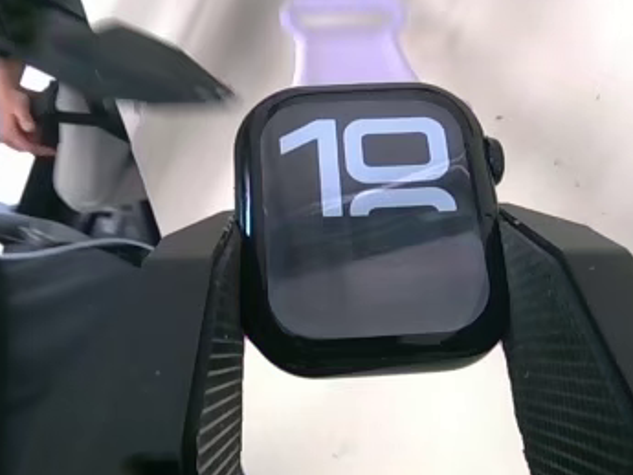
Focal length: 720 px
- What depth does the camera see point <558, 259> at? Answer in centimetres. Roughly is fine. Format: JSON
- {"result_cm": 8}
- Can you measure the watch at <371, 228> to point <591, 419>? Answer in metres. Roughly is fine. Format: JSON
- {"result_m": 0.04}
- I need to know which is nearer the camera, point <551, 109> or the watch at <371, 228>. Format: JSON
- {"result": "watch at <371, 228>"}
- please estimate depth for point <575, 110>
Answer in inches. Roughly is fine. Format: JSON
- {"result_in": 6}
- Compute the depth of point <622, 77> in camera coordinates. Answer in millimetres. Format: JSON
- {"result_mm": 139}
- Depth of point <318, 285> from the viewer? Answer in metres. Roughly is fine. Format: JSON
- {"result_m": 0.09}
